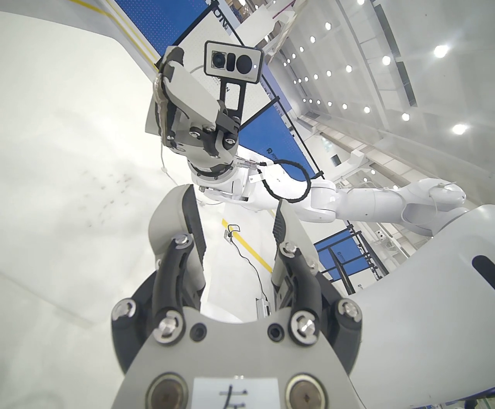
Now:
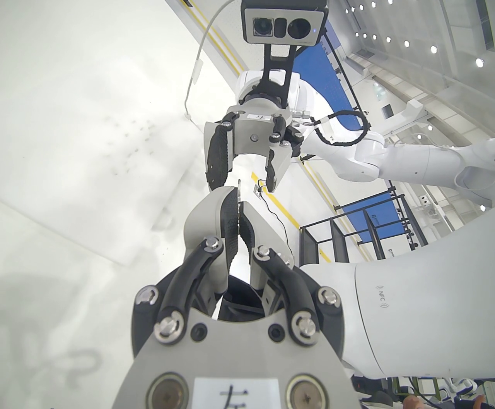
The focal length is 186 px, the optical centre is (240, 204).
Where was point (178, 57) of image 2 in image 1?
hidden
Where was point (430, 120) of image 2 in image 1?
[372, 166]
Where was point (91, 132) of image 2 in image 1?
[68, 185]
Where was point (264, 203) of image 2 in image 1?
[235, 248]
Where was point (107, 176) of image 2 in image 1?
[81, 228]
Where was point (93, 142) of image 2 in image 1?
[70, 194]
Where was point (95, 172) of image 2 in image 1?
[69, 225]
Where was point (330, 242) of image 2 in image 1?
hidden
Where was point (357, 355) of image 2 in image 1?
hidden
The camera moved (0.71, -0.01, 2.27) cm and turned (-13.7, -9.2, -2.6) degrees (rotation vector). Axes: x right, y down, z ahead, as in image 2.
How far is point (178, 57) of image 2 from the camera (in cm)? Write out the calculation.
In image 1: hidden, so can't triangulate
Depth by eye ≈ 42.2 cm
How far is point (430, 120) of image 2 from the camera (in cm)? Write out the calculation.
In image 1: (372, 166)
Lens distortion: too large to triangulate
Depth by eye ≈ 440.3 cm
